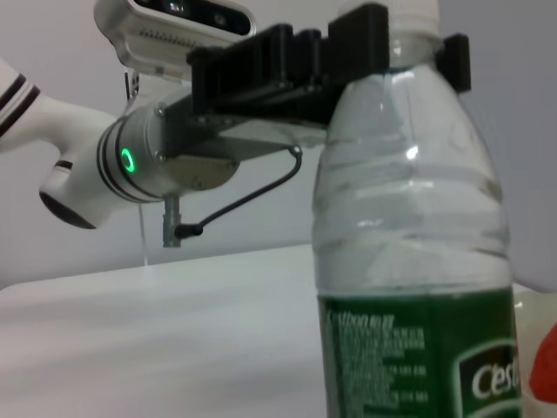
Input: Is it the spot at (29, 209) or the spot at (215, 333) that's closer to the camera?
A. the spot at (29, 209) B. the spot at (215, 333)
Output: B
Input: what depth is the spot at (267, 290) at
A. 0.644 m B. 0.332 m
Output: A
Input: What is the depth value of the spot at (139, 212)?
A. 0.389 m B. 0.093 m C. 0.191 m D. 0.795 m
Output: D
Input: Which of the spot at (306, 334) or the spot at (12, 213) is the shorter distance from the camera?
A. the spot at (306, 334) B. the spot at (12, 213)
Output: A
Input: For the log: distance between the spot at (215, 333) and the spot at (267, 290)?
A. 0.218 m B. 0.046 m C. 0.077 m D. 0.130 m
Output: D
